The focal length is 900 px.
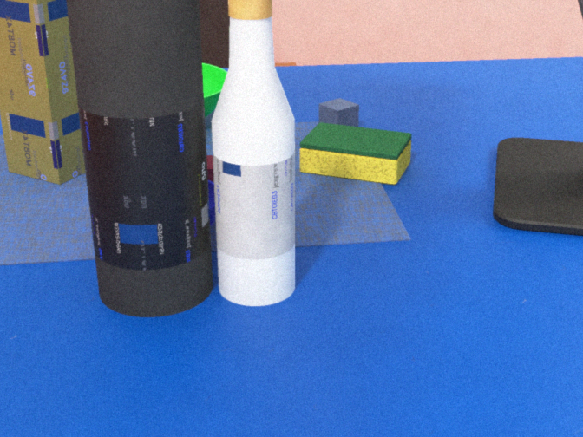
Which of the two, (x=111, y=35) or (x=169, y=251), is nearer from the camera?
(x=111, y=35)

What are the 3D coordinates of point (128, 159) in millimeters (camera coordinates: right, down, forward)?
(-111, -40, 615)

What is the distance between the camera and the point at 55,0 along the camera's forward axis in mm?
831

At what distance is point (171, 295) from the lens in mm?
665

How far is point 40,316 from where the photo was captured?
2.200 ft

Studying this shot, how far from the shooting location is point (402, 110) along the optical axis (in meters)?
1.097

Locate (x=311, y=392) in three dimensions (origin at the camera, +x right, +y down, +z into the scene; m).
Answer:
(0.013, 0.113, 0.584)

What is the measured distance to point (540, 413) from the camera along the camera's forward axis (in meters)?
0.562

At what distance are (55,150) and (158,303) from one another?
0.910 ft

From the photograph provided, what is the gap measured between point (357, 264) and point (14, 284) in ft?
0.898

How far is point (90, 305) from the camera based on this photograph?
0.685 m

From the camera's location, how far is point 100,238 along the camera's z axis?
65.6cm

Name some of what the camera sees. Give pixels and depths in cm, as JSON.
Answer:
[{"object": "bottle", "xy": [253, 166], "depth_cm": 63.3}, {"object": "sponge", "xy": [356, 153], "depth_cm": 88.4}, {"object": "cube", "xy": [339, 113], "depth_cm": 99.7}]

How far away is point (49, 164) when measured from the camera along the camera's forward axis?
88.4 centimetres

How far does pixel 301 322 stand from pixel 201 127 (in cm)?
15.9

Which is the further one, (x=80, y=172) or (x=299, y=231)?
(x=80, y=172)

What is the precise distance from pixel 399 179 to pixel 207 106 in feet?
0.780
